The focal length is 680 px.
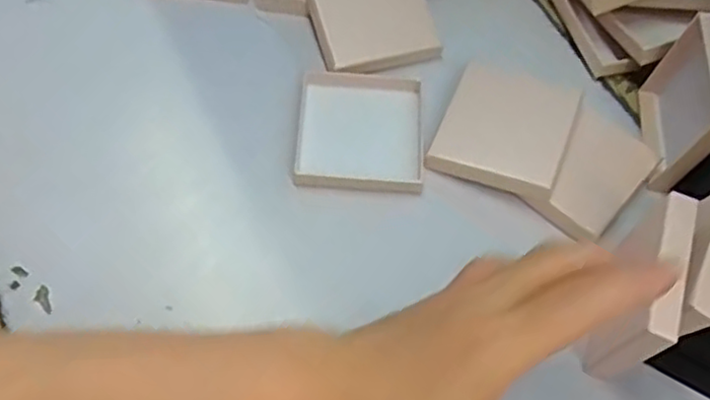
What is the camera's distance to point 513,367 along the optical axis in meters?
0.24

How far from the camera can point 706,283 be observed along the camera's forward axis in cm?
30.4

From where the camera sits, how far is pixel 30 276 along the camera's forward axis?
0.36 meters

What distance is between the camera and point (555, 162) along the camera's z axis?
387 mm

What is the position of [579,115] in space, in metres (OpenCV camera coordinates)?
(0.134, -0.051, 0.406)

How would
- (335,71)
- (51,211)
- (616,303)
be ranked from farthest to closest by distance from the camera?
1. (335,71)
2. (51,211)
3. (616,303)

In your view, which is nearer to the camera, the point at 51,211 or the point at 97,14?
the point at 51,211

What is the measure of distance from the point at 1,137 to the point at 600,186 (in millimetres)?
350

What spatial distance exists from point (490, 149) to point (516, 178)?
0.078 feet

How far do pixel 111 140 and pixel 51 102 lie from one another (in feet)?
0.15

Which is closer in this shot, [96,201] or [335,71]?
[96,201]

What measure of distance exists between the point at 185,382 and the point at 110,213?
6.49 inches

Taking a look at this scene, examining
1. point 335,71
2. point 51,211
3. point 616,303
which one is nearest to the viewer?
point 616,303

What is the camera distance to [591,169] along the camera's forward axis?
39.5 cm

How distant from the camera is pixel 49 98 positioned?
408 millimetres

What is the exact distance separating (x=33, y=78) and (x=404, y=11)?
0.23 meters

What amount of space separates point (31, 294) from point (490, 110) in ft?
0.91

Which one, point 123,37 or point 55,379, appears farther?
point 123,37

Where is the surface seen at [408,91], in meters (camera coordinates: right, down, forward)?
(0.033, -0.068, 0.426)

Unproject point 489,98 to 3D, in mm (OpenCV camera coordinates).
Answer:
(82, -62, 416)

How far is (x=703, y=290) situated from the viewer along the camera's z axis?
0.990 ft

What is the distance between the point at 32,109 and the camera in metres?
0.41

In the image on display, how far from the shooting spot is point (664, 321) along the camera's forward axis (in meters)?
0.30
